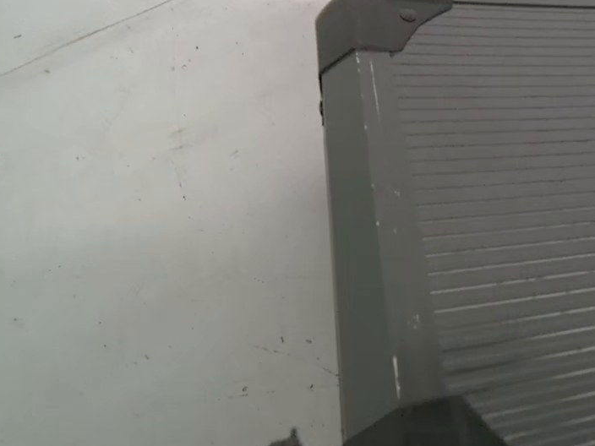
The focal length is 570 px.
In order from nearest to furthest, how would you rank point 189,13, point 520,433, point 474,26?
point 520,433 → point 474,26 → point 189,13

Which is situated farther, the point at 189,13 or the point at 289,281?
the point at 189,13

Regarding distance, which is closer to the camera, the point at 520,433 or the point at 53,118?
the point at 520,433

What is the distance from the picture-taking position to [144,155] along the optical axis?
0.297 m

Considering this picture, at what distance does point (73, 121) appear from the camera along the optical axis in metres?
0.305

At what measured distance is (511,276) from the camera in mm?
146

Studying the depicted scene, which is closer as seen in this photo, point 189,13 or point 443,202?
point 443,202

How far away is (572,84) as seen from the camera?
17.6 cm

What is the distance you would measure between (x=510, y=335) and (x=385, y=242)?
0.129ft

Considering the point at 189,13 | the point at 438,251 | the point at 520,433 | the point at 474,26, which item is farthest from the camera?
the point at 189,13

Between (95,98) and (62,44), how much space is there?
1.31 inches

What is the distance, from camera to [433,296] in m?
0.144

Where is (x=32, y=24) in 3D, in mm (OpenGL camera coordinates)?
(-118, 91, -325)

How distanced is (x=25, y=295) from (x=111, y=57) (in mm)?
108

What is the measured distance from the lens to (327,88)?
18.4 cm

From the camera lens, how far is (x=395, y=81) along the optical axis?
0.177 m

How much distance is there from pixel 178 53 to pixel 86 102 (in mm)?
45

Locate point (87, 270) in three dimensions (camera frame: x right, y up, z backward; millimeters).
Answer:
(-77, -16, -279)

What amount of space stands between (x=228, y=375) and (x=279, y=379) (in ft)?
0.063

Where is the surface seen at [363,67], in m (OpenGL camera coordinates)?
(0.020, 0.045, -0.179)

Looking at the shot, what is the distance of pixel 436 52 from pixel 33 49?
0.693 feet

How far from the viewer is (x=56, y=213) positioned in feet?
0.948

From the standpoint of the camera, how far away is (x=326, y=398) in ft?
0.830
